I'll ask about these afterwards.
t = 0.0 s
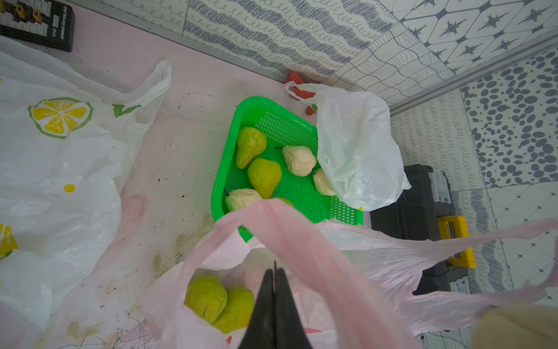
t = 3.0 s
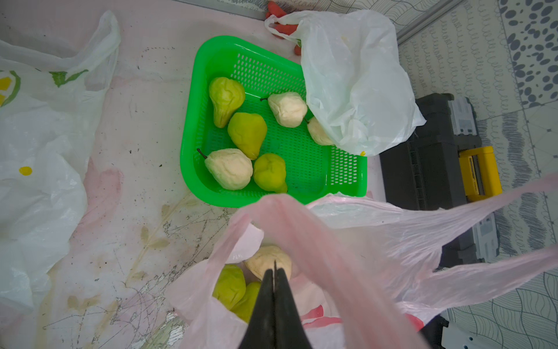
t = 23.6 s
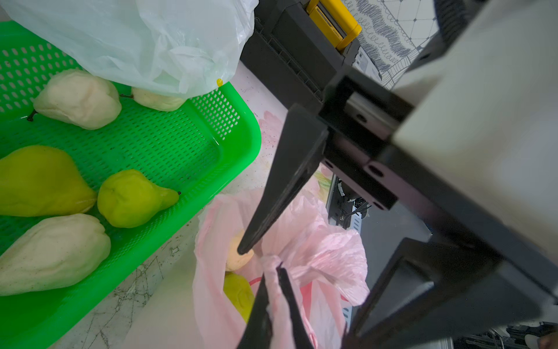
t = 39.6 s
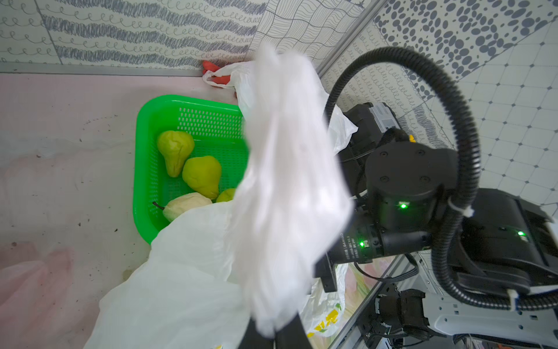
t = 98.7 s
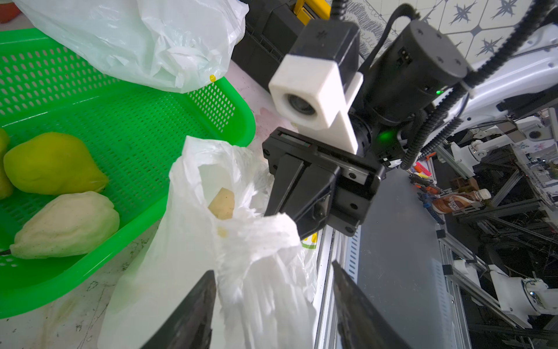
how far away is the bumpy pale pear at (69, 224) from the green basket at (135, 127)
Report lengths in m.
approximately 0.187 m

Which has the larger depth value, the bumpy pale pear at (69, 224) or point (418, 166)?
point (418, 166)

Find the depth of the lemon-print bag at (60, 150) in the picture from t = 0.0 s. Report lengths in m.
approximately 0.245 m

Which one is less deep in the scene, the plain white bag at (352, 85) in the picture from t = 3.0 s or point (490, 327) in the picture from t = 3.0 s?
the plain white bag at (352, 85) in the picture from t = 3.0 s

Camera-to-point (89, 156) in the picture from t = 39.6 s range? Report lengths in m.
approximately 0.351 m

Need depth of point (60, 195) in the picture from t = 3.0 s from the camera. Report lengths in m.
approximately 0.235 m

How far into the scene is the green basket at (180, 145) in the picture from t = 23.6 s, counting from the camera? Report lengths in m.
approximately 0.354 m

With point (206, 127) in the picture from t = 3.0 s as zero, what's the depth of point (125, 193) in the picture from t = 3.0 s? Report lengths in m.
approximately -0.059 m

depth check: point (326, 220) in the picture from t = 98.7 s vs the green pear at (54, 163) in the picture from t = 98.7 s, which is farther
the green pear at (54, 163) in the picture from t = 98.7 s

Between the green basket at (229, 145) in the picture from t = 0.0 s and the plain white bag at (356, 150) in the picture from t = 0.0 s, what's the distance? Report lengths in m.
approximately 0.307 m

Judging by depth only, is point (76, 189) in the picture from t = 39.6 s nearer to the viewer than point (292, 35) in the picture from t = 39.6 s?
yes

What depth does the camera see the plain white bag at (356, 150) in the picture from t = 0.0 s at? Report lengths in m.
approximately 0.474 m

